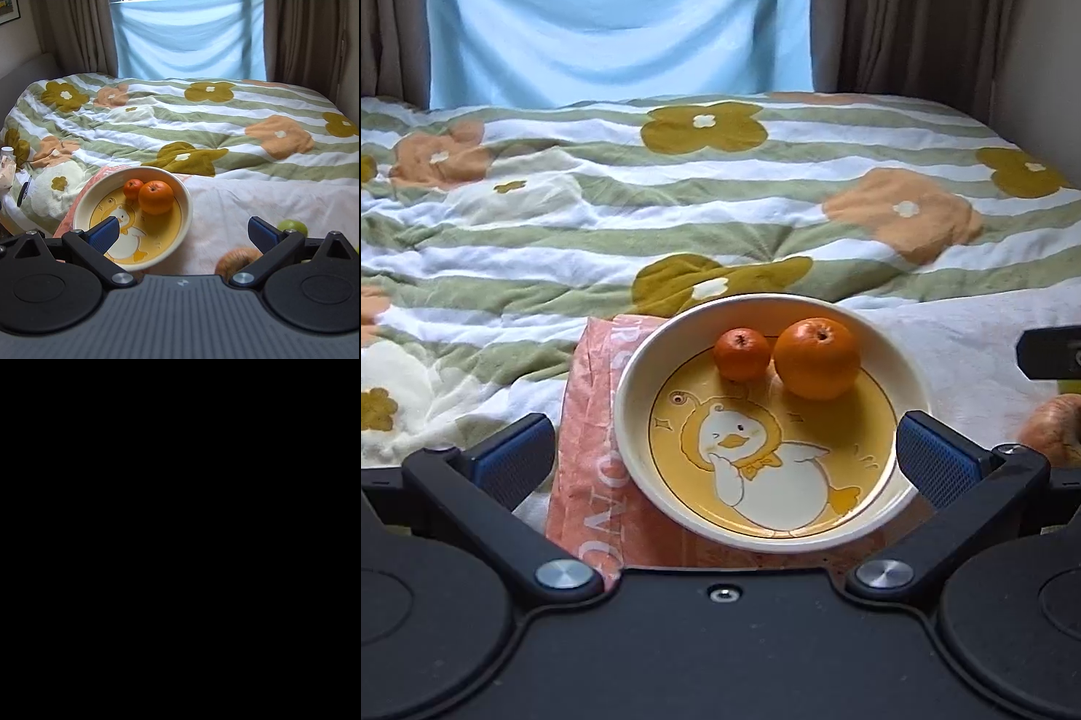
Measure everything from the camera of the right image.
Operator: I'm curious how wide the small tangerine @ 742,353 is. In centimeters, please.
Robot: 3.9 cm
